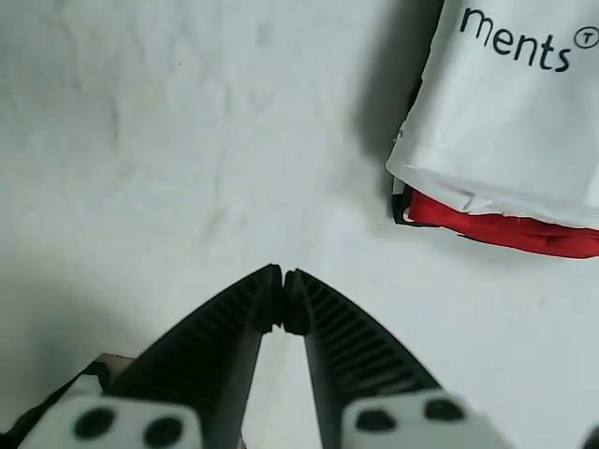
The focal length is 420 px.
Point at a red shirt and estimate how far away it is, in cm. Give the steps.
Pixel: (496, 220)
Edges: (499, 245), (505, 216)
Size in the image = √((505 - 499)² + (245 - 216)²) = 30 px
Physical size ≈ 1.8 cm
Depth = focal length × physical size / size in the image = 420 × 1.8 / 30 = 25.2 cm
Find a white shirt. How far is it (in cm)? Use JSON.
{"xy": [515, 104], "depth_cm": 21.8}
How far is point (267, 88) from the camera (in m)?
0.24
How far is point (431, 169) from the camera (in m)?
0.22
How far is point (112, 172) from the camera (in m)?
0.23
